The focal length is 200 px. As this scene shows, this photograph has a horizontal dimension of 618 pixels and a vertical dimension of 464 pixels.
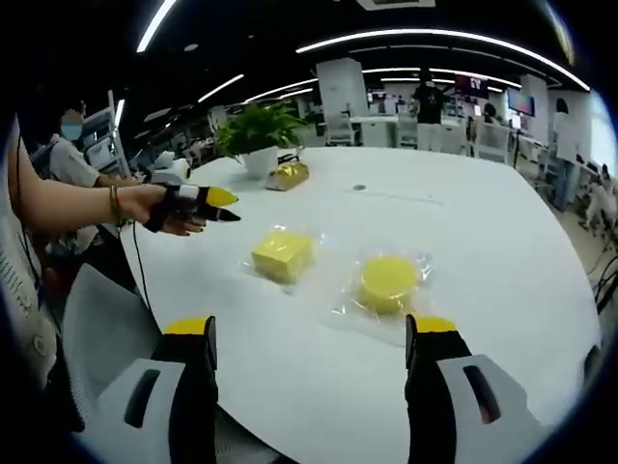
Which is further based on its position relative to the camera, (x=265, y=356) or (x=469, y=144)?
(x=469, y=144)

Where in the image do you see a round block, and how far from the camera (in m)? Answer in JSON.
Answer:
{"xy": [387, 281], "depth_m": 0.244}

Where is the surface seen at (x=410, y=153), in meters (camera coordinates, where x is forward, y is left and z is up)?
(0.875, -0.498, 0.376)

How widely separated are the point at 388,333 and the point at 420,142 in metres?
2.860

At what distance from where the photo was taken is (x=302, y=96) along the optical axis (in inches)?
183.11

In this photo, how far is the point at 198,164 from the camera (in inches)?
173.57

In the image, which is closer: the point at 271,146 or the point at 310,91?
the point at 271,146

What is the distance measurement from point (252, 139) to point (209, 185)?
0.433 m

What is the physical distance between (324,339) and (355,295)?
0.269ft

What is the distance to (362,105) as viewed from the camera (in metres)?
4.440

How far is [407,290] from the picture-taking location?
22.5cm

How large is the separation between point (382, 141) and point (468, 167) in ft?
8.085

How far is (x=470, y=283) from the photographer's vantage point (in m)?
0.237

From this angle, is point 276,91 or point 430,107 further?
point 276,91

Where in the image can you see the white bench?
(502, 243)

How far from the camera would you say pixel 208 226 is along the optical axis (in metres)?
0.560

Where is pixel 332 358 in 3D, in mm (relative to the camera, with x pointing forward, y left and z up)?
(205, -26, -152)

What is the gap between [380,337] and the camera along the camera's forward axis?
8.44 inches

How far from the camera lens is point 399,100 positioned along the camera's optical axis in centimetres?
431.0
